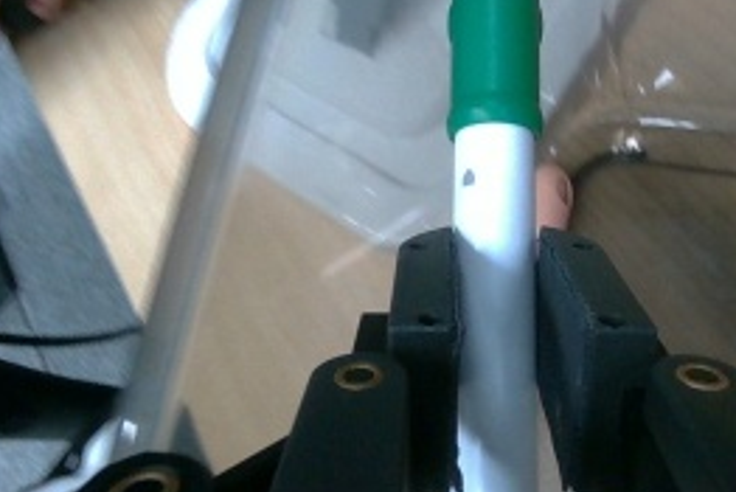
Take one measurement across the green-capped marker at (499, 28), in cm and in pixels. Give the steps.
Real span ≈ 1.7 cm
Opposite edges: (450, 28), (540, 28)
Span in the image = 540 − 450 = 90 px
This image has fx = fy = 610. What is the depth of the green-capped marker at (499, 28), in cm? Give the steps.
Depth = focal length × real span ÷ span in the image = 610 × 1.7 ÷ 90 = 11.5 cm
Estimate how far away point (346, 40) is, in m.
0.234
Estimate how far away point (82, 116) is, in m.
0.295
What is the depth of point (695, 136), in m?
0.191
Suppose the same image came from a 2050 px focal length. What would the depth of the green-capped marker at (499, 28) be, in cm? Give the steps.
Depth = focal length × real span ÷ span in the image = 2050 × 1.7 ÷ 90 = 38.7 cm
